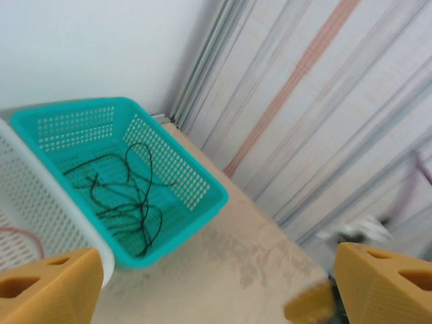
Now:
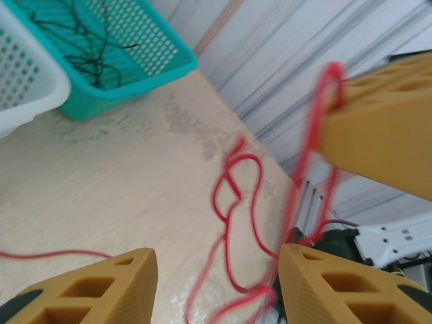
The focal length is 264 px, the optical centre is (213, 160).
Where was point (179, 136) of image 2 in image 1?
[216, 264]
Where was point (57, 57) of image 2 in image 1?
[105, 238]
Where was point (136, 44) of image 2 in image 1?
[176, 182]
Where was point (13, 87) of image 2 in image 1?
hidden
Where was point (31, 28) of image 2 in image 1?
[88, 217]
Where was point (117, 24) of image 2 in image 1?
[159, 167]
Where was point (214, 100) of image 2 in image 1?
[252, 213]
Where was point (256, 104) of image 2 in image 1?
[295, 210]
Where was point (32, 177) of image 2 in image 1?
out of view
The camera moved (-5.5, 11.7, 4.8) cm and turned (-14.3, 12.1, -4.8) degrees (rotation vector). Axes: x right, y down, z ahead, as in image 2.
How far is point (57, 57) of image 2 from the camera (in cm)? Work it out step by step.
In image 1: (105, 238)
Lens distortion: small
Without the rotation = (105, 238) rotated by (14.3, -12.1, 4.8) degrees = (34, 162)
Parallax in y = 162 − 57 = 105 px
Pixels from centre = 162 − 160 = 2 px
Depth = (focal length × move down − pixels from centre × move ahead) / parallax = (264 × 11.7 − 2 × 4.8) / 105 = (3088.8 − 9.6) / 105 = 3079.2 / 105 = 29.3 cm
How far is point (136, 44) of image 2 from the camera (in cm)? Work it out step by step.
In image 1: (176, 182)
Lens distortion: small
Without the rotation = (176, 182) rotated by (14.3, -12.1, 4.8) degrees = (116, 109)
Parallax in y = 109 − 44 = 65 px
Pixels from centre = 109 − 160 = -51 px
Depth = (focal length × move down − pixels from centre × move ahead) / parallax = (264 × 11.7 − (-51) × 4.8) / 65 = (3088.8 − (-244.8)) / 65 = 3333.6 / 65 = 51.3 cm
